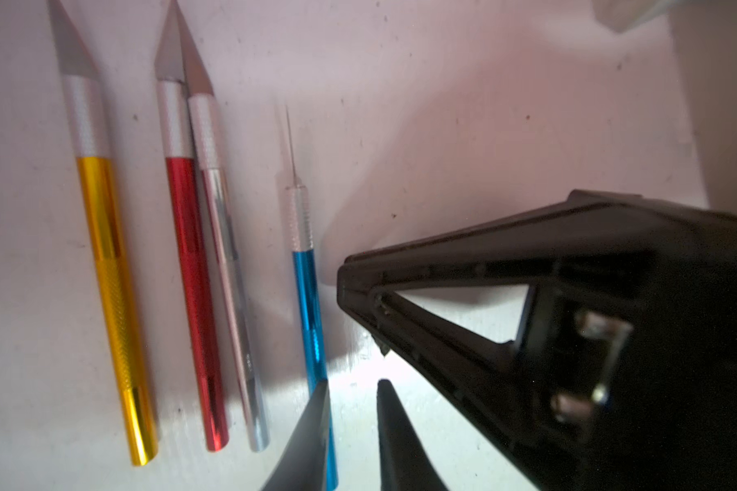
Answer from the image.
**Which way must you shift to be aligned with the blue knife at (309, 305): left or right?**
Left for the blue knife at (309, 305).

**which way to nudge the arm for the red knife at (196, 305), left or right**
Left, as far as I can tell.

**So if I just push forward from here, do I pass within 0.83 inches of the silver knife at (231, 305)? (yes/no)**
no

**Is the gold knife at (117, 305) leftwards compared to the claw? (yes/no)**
yes

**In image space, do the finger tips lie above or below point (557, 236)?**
In the picture, the finger tips are below point (557, 236).

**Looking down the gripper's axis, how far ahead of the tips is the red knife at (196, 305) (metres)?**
0.008 metres from the fingertips.

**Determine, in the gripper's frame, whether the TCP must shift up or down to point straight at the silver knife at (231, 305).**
The gripper should go up.

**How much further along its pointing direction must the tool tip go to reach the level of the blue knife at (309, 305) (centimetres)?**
1.5 centimetres in the pointing direction.

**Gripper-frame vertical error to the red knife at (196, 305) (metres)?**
Move the gripper 0.031 metres up.

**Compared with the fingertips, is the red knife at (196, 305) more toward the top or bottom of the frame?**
The red knife at (196, 305) is nearer the top of the frame than the fingertips.

